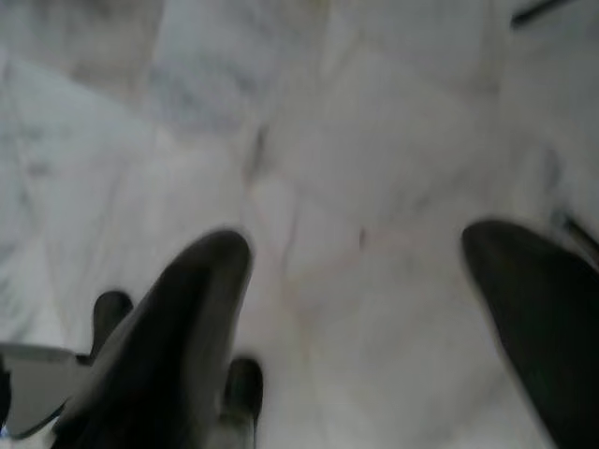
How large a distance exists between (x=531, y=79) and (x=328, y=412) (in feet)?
2.724

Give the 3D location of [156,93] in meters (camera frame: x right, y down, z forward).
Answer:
(-0.256, -0.232, 0.676)

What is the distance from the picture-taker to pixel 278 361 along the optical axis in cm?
62.5

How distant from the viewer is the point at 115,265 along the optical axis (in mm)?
643

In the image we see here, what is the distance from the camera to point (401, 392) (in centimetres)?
61.9

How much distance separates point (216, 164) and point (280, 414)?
0.432 m

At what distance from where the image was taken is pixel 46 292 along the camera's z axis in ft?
2.099

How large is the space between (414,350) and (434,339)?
0.039m

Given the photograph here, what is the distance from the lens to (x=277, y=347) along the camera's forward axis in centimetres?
62.7

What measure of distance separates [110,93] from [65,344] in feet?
1.450

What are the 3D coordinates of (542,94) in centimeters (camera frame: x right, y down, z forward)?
(54.9, -29.2, 85.1)

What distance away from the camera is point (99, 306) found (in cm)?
62.2

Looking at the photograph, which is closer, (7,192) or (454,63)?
(7,192)

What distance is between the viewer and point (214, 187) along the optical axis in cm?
65.6

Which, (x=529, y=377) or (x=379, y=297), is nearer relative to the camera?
(x=529, y=377)

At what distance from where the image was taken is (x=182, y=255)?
82 mm

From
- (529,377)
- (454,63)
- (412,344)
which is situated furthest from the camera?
(454,63)

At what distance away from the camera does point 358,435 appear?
61.2 cm

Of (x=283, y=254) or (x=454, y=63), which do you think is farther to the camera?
(x=454, y=63)

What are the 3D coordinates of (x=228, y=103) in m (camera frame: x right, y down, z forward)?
(-0.126, -0.213, 0.674)

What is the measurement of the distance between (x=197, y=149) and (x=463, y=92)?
22.32 inches

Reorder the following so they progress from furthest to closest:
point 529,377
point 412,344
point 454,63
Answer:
point 454,63 → point 412,344 → point 529,377

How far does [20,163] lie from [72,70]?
19.0 centimetres
